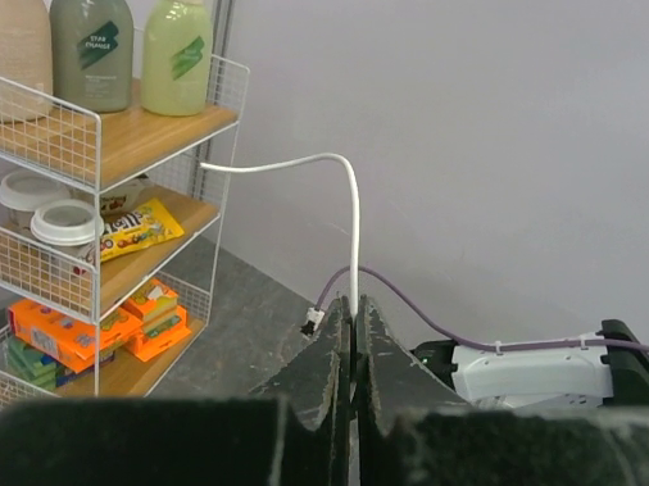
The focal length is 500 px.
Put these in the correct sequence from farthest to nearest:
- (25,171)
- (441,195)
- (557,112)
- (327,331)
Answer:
(441,195) > (557,112) > (25,171) > (327,331)

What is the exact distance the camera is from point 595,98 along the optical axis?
0.721 metres

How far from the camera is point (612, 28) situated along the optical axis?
0.682 m

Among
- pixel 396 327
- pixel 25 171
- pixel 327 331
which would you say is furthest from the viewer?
pixel 396 327

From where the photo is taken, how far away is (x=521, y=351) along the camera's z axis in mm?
581

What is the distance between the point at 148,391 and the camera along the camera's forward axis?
79.2cm

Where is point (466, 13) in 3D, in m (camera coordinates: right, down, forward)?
(0.224, -0.363, 0.777)

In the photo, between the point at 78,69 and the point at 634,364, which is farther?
the point at 78,69

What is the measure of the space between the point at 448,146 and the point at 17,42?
626mm

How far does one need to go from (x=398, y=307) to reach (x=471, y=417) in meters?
1.007

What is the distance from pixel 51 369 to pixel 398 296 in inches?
23.90

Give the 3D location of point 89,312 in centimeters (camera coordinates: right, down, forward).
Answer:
(-26.2, 7.8, 58.0)

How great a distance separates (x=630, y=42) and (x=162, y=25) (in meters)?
0.627

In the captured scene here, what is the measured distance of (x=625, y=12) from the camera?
26.30 inches

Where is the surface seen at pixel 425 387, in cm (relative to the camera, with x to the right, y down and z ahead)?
(1.6, 2.4, 8.1)

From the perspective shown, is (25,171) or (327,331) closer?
(327,331)

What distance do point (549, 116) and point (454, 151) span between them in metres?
0.165

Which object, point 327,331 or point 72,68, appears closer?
point 327,331

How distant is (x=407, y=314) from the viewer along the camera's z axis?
101.7 cm

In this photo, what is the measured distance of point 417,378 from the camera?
0.086 meters

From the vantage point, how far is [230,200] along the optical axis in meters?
1.166

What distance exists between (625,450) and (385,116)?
913 mm

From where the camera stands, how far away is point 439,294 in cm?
96.6
